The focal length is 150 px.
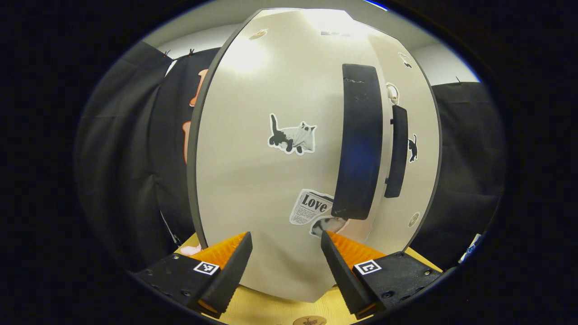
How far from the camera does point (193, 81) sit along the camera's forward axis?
0.57 metres

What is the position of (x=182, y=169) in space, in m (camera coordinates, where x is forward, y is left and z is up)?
(0.615, 0.557, -0.028)

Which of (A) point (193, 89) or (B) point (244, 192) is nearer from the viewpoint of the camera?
(B) point (244, 192)

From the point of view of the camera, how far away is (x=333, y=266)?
0.09 metres

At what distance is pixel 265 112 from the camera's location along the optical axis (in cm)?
16.0

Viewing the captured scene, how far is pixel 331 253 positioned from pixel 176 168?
821mm

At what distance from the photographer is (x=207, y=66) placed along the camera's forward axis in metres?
0.57

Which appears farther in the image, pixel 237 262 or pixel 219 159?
pixel 219 159

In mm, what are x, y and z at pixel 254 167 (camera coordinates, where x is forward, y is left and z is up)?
(173, 41, -3)

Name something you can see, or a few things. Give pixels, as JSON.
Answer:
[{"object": "black-and-white cat", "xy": [292, 135]}, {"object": "newspaper clipping", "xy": [311, 206]}, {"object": "small black cat sticker", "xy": [412, 148]}]

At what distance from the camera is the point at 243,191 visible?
18.1 centimetres

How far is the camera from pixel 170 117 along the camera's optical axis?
574 millimetres

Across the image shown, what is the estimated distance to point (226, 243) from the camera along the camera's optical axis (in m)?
0.11

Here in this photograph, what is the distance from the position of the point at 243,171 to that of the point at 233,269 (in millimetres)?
130

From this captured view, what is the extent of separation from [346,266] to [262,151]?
0.511 feet

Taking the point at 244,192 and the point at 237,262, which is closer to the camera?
the point at 237,262

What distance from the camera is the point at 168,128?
58.0 centimetres

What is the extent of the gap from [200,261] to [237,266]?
32mm
